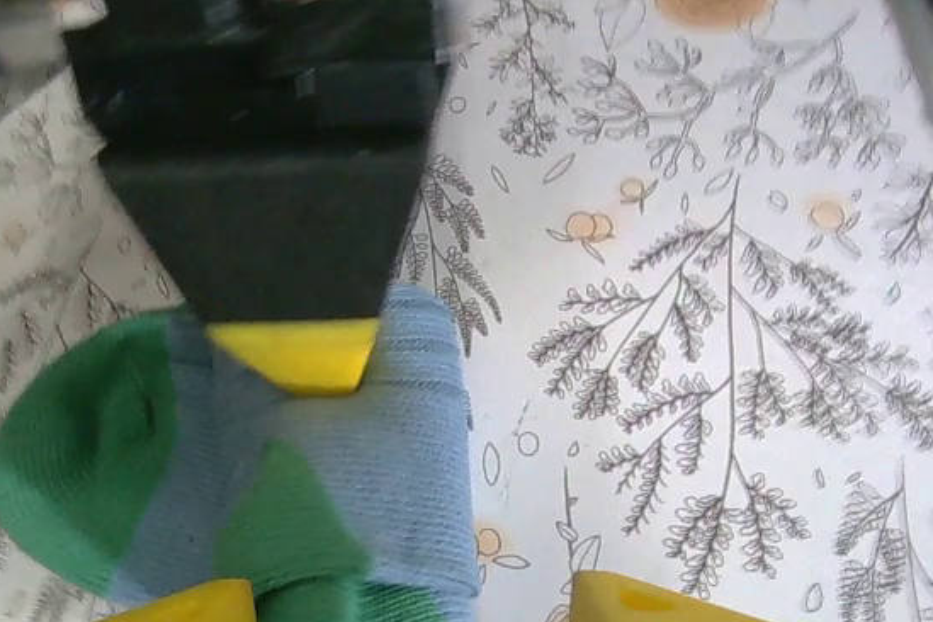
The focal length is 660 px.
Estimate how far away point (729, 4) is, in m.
0.223
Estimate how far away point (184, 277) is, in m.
0.122
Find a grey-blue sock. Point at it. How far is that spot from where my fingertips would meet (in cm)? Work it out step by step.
Where the fingertips would meet: at (407, 608), depth: about 9.4 cm
Grey-blue sock: at (272, 502), depth: about 12.8 cm
Forward = object depth - fingertip depth = 12.8 - 9.4 = 3.4 cm
Right of the fingertips: about -2.5 cm
Down from the fingertips: about -0.8 cm
Total distance = sqrt(forward^2 + right^2 + down^2) = sqrt(3.4^2 + (-2.5)^2 + (-0.8)^2) = 4.3 cm
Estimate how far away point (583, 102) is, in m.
0.215
